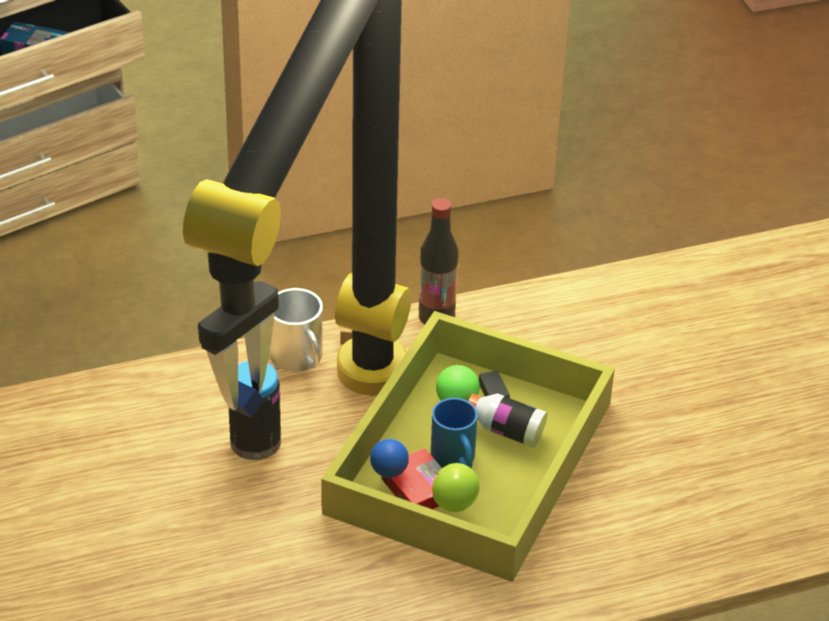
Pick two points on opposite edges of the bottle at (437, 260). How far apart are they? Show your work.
Actual size ≈ 5.9 cm
Edge pixels: (420, 260), (458, 261)
Apparent size = √((458 - 420)² + (261 - 260)²) = 38 px
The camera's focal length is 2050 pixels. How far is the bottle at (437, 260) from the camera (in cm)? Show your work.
Depth = focal length × actual size / apparent size = 2050 × 5.9 / 38 = 318.3 cm
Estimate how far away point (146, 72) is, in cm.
495.7
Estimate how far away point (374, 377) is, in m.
3.141
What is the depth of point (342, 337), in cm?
323.5
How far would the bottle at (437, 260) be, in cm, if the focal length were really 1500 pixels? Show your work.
Depth = focal length × actual size / apparent size = 1500 × 5.9 / 38 = 232.9 cm
